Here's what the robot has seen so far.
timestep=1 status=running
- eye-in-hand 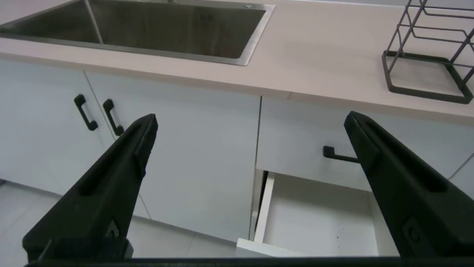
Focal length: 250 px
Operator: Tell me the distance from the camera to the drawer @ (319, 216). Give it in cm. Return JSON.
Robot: {"answer_cm": 69.7}
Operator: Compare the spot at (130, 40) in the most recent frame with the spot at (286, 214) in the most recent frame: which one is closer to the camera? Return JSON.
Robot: {"answer": "spot at (286, 214) in the most recent frame"}
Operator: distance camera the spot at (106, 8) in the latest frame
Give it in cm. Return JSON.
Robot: {"answer_cm": 90.0}
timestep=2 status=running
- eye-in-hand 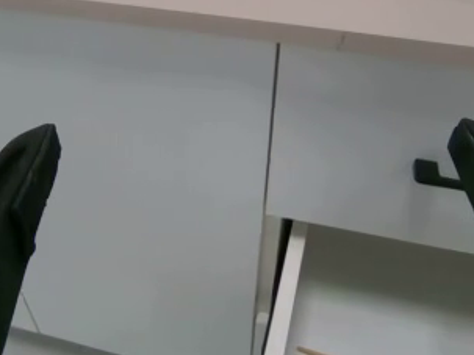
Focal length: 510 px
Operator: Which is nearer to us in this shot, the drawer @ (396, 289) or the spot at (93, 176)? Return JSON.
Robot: {"answer": "spot at (93, 176)"}
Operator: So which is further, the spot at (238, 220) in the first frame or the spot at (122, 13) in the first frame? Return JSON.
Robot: {"answer": "spot at (122, 13) in the first frame"}
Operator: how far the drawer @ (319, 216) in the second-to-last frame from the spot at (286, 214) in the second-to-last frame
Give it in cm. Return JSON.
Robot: {"answer_cm": 9.4}
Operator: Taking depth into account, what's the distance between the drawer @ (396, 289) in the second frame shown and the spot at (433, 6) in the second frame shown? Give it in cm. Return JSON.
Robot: {"answer_cm": 41.3}
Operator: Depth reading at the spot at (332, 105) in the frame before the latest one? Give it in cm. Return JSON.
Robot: {"answer_cm": 41.7}
